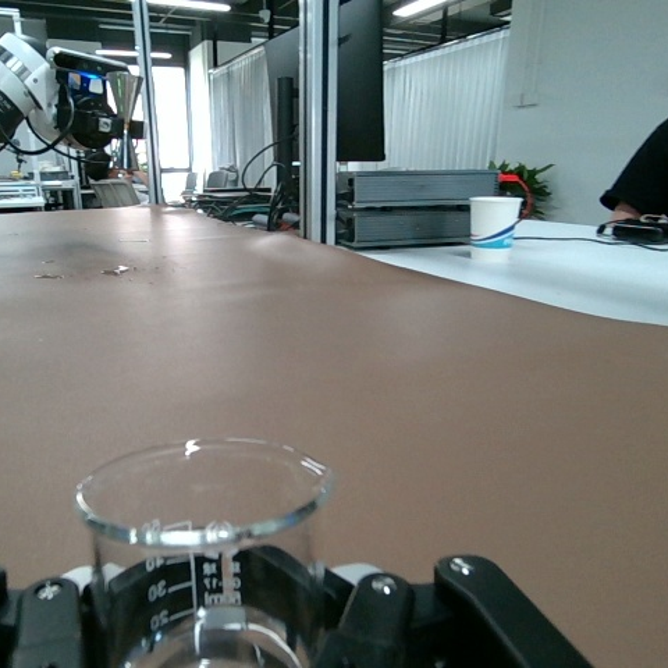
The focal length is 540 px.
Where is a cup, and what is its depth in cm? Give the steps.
Position in the image: (209, 574)
Opposite edges: (93, 553), (315, 553)
Apparent span = 315 − 93 = 222 px
Real span ≈ 4.3 cm
Depth = focal length × real span / apparent span = 540 × 4.3 / 222 = 10.5 cm
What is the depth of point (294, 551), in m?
0.10
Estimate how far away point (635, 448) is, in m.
0.24
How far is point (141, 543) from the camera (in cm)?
9.8
